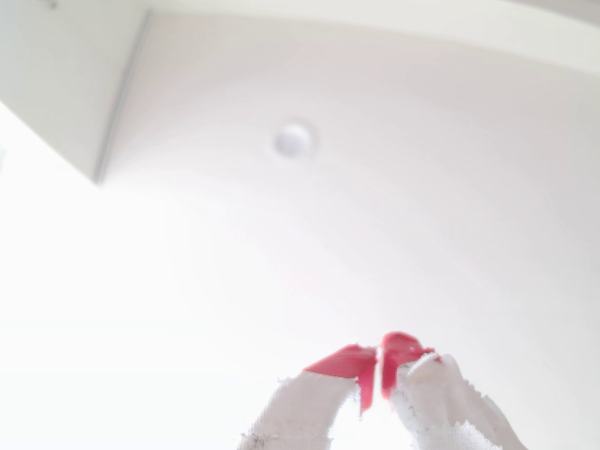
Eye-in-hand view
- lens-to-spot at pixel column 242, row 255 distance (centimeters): 105.2
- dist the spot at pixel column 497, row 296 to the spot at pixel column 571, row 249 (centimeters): 19.5
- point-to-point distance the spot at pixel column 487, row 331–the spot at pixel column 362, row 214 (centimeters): 33.6
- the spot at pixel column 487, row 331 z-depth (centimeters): 100.6
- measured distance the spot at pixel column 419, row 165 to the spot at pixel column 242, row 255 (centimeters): 38.4
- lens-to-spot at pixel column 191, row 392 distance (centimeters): 101.3
